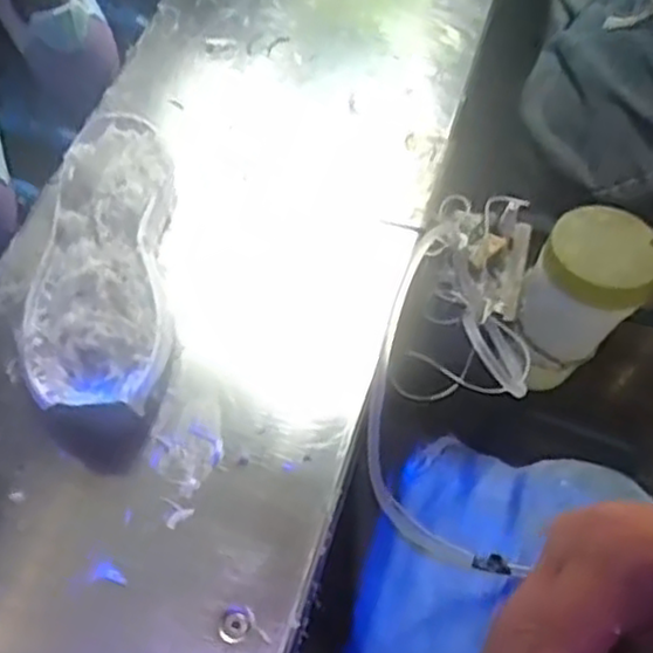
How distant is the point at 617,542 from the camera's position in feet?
0.785

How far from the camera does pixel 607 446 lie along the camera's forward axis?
3.630 ft

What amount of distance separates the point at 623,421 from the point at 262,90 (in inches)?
35.18

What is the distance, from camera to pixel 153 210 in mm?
498

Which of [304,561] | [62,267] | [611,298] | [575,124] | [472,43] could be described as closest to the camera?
[304,561]

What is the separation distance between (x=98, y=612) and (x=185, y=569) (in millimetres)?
46

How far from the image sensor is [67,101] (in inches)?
24.90

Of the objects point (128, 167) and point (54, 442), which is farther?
point (128, 167)

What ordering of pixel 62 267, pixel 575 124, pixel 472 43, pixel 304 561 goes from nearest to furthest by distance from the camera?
pixel 304 561 < pixel 62 267 < pixel 472 43 < pixel 575 124

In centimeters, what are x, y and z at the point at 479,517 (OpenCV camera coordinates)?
(9.9, 12.8, 52.4)

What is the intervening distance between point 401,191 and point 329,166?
0.170 feet

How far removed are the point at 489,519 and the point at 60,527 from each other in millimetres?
272

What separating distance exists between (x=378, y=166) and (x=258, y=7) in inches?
7.56

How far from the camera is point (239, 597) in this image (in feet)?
1.244

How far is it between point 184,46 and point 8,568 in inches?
15.73

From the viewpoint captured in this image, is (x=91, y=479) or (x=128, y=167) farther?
(x=128, y=167)

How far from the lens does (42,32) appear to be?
1.926 feet

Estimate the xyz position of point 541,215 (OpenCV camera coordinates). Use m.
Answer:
(0.233, -0.114, 0.926)

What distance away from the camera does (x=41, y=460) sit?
41.6 cm

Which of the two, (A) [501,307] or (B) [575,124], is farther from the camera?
(B) [575,124]

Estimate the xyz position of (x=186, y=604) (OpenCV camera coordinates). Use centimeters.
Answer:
(-6.8, 13.6, 37.6)

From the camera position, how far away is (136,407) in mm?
408

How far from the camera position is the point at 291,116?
1.874 feet
